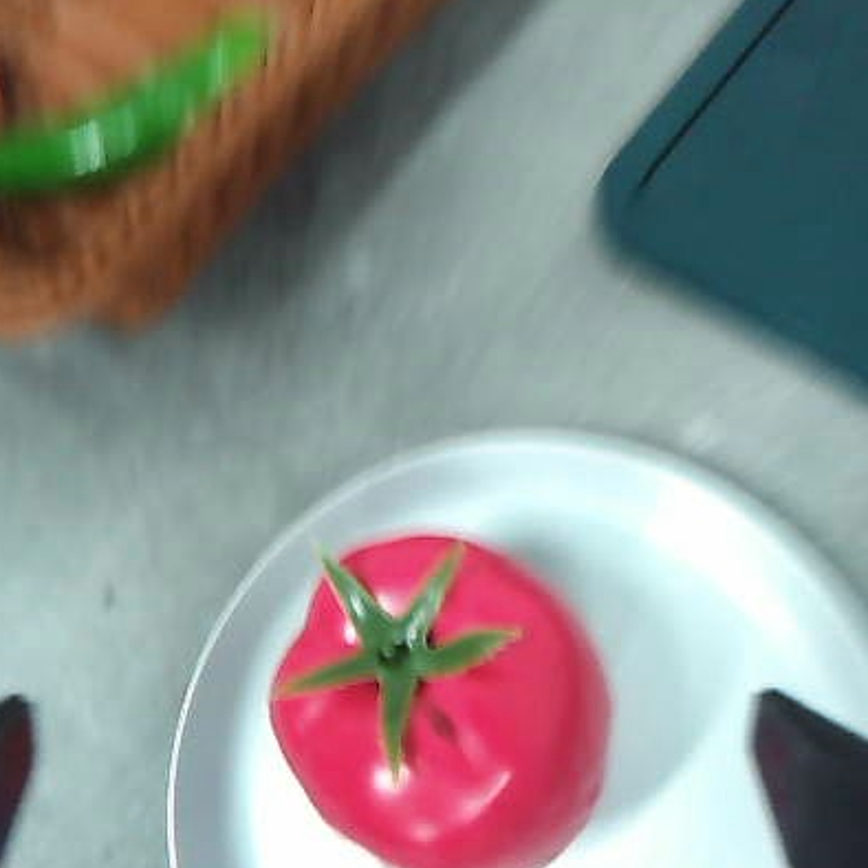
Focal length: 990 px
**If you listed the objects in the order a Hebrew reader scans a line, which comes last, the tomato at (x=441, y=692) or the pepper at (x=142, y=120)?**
the pepper

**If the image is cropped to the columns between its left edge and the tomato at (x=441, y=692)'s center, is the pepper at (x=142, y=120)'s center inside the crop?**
yes

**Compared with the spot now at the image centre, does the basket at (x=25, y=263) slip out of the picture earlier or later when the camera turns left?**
later

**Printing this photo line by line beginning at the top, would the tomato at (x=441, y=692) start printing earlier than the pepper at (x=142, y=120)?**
no

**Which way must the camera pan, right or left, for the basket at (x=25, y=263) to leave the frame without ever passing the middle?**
right

